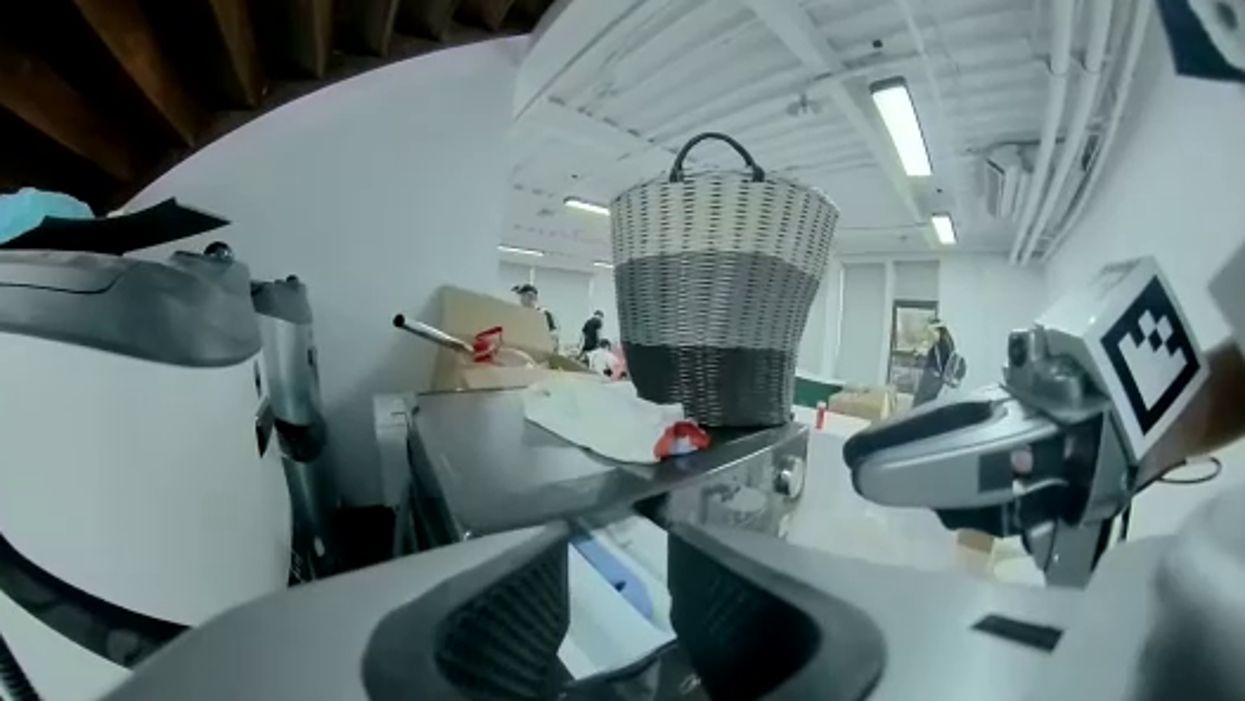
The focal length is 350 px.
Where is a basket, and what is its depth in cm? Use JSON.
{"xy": [718, 254], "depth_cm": 53.2}
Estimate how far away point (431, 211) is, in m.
1.466
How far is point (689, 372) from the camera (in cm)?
57.9
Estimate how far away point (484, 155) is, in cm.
158.6
